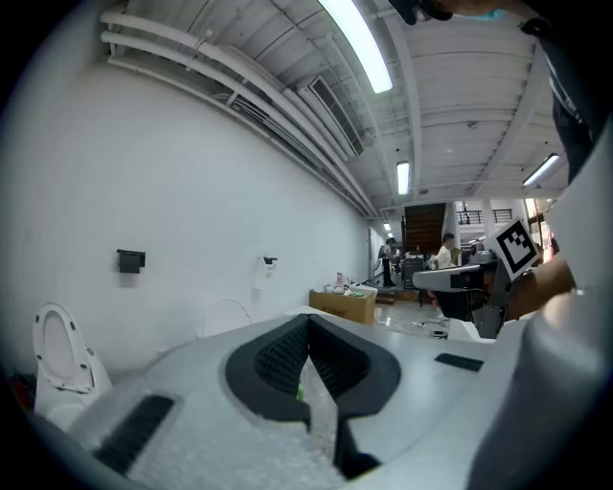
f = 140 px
Looking at the point at <259, 273> and the point at <183, 319>, the camera sits closer to the point at <183, 319>.
From where the picture was taken, the point at <327, 213> is about 2.69 meters away.
Along the camera's viewing axis, the point at <257, 233> is 1.44 meters out.
The estimated depth of the point at <408, 228> from the camera is 4.32 meters.
The 3D distance between the point at <196, 210> and the point at <327, 213> comes to 2.15 meters.
The estimated distance from the point at <192, 300> to the point at <183, 319> is 0.17 meters.
